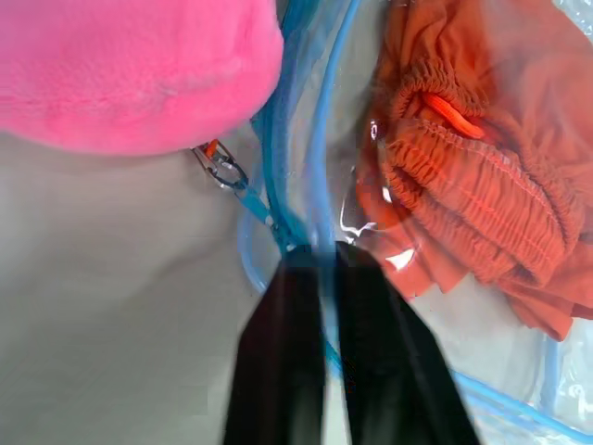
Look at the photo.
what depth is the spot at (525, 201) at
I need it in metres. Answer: Approx. 0.151 metres
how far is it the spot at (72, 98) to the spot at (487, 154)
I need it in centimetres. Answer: Approx. 14.2 centimetres
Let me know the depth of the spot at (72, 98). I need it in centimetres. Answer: Approx. 7.3 centimetres
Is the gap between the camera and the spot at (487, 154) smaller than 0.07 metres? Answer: Nope
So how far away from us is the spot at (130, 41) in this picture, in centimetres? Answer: Approx. 7.0 centimetres
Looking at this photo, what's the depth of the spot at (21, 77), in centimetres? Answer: Approx. 7.0 centimetres
